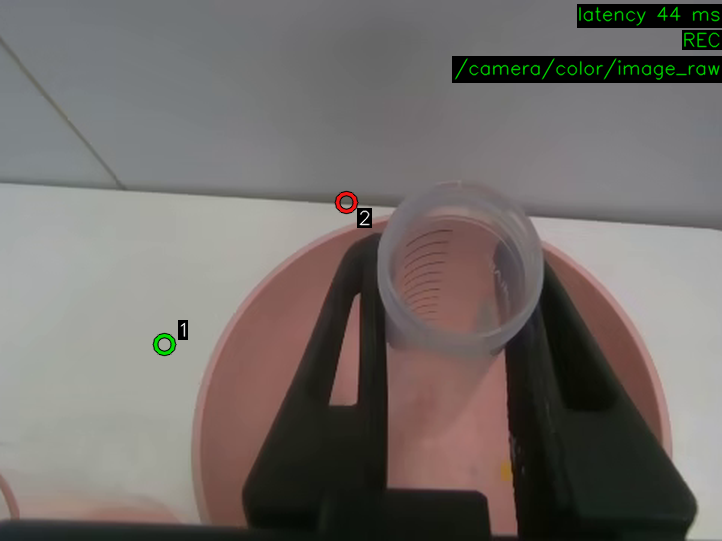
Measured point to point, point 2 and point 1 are 12.9cm apart.
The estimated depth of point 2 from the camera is 30.0cm.
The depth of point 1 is 26.4cm.
